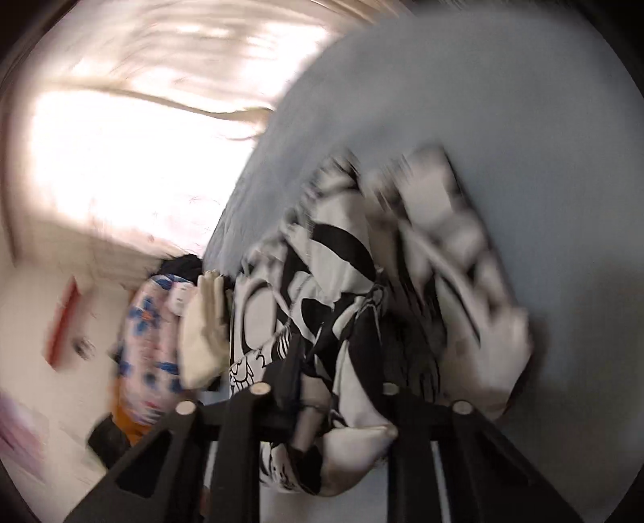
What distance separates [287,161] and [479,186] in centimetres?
47.2

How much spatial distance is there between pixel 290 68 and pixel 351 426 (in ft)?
3.988

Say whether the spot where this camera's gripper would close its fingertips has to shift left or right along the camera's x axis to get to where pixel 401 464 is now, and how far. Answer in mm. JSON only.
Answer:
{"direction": "right", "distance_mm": 19}

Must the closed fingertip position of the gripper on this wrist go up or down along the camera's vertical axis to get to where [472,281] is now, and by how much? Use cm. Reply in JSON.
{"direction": "up", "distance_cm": 3.4}

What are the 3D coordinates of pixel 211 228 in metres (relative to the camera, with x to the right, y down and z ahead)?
(-0.646, -0.286, 1.325)

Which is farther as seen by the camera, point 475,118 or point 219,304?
point 219,304

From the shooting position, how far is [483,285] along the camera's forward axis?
0.125 meters

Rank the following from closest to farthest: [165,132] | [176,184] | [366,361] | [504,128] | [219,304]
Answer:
[366,361] < [504,128] < [219,304] < [165,132] < [176,184]

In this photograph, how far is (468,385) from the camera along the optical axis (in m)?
0.112

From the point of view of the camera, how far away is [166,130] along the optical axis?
838mm

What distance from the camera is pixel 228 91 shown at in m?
0.807

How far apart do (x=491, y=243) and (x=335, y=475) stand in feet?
0.509

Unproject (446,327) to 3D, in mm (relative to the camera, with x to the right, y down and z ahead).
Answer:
(75, 30, 134)

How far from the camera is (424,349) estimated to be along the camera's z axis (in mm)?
144

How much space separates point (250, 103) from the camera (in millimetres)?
881

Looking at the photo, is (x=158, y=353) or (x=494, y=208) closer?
(x=494, y=208)

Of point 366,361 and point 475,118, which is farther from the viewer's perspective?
point 475,118

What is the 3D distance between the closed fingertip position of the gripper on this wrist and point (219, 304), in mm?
551

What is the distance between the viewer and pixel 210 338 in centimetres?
53.3

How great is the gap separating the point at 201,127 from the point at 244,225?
668 mm

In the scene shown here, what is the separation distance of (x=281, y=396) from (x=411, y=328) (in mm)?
106

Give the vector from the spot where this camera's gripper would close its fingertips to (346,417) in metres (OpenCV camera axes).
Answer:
(0.007, 0.010, -0.057)

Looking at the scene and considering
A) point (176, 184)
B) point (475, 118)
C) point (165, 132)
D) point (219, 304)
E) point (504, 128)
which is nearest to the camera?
point (504, 128)

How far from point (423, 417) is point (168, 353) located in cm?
110.4

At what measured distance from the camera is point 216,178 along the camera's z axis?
112.4cm

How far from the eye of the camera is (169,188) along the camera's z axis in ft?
3.528

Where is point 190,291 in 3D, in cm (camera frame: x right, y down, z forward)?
(-61.6, 6.9, 104.3)
